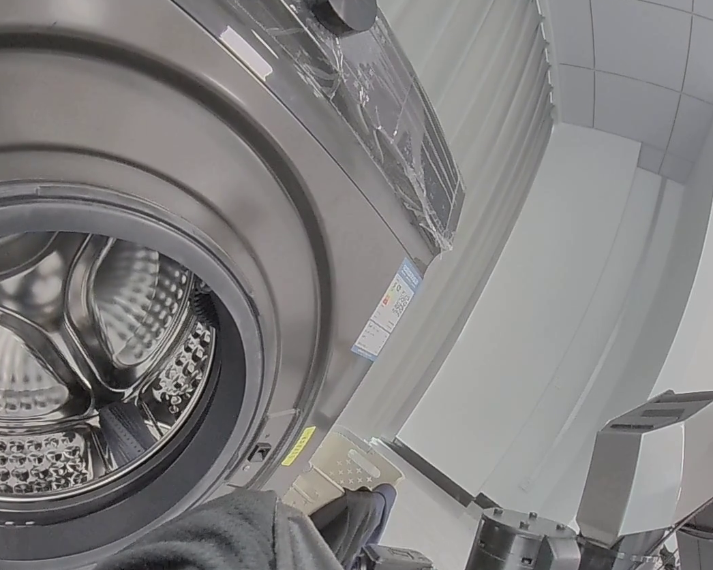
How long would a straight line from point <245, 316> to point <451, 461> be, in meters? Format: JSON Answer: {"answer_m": 2.371}
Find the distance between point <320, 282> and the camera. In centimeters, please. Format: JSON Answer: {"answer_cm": 28.3}
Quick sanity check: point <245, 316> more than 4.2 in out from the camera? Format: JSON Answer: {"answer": true}
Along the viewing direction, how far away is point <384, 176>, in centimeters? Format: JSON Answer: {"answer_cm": 28.3}
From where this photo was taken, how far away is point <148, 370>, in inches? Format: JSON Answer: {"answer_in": 19.5}
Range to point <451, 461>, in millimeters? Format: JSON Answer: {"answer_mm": 2193}
